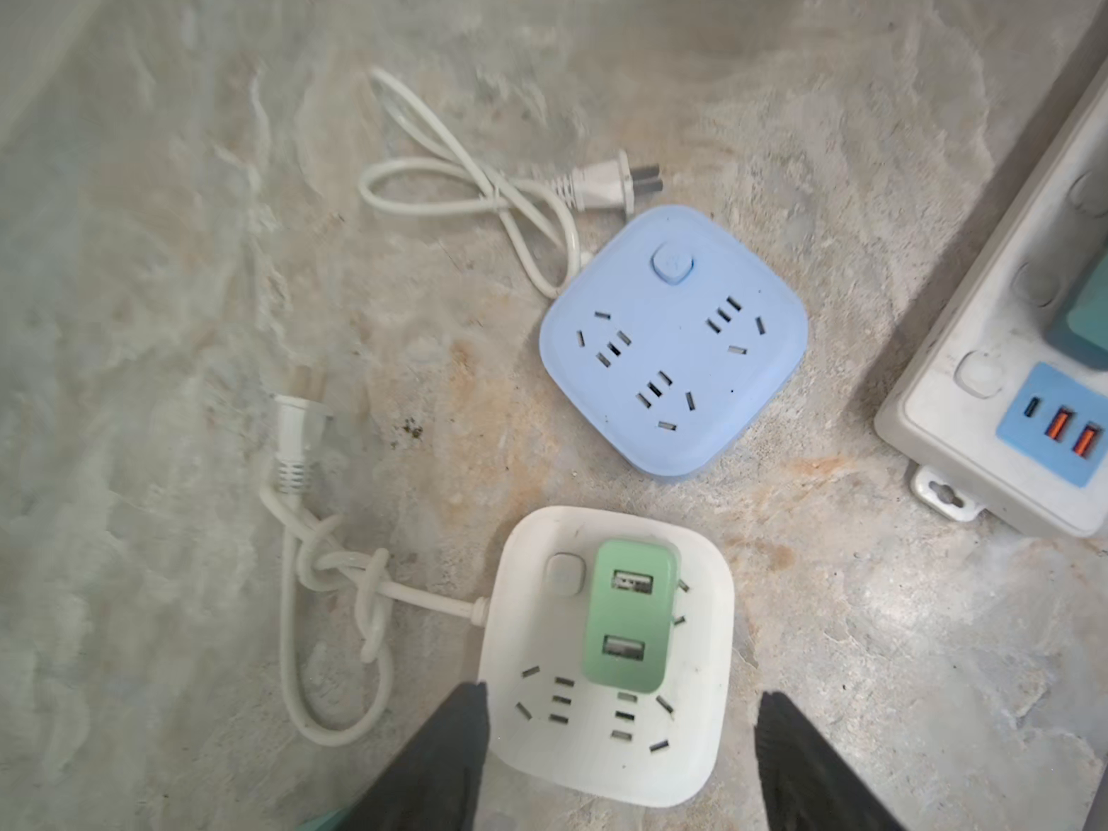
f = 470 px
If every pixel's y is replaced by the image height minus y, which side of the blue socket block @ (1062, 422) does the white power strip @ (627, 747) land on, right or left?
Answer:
left
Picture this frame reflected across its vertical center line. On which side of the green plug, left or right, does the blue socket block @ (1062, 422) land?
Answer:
left
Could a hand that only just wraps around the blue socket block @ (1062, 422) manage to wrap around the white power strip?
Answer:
no
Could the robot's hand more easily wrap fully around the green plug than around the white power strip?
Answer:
yes
